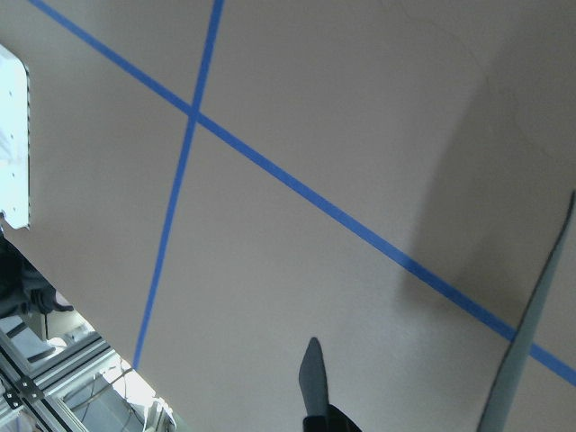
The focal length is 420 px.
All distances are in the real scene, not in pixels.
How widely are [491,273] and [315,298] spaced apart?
0.159 metres

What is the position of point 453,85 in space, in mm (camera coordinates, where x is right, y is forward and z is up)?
(110, 277, 86)

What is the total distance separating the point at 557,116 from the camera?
253mm

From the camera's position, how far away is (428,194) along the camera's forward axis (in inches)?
12.24

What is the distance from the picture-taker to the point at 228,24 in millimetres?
348

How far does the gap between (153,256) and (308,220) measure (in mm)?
231

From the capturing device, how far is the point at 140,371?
61.3 cm

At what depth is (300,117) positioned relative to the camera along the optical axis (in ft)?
1.124

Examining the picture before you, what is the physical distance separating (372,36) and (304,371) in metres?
0.231

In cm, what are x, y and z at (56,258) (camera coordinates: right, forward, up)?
(-35.7, 63.9, -6.8)

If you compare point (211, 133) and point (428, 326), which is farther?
point (211, 133)

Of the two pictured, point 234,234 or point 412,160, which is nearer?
point 412,160

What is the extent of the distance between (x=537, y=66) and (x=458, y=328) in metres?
0.200

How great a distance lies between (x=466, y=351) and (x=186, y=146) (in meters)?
0.316

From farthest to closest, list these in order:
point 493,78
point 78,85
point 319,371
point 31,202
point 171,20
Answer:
point 31,202, point 78,85, point 171,20, point 493,78, point 319,371

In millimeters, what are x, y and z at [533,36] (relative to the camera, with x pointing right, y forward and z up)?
(146, 246, 106)

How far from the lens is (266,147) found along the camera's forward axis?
368 mm

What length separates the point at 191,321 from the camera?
510 millimetres

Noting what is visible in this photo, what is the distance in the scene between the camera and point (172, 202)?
1.501ft

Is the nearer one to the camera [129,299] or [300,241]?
[300,241]

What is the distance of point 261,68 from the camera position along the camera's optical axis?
347 millimetres

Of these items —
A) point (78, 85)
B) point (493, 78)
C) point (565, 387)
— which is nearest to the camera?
point (493, 78)

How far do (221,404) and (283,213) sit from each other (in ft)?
0.975
